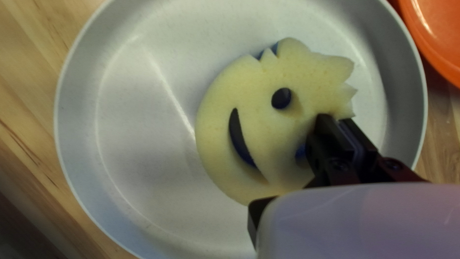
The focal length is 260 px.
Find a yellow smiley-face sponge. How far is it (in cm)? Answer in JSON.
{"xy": [266, 119], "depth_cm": 15.5}
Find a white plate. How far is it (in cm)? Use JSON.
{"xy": [118, 108], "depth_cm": 18.6}
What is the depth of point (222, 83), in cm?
15.5
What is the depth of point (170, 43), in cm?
17.1
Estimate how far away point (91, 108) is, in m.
0.185
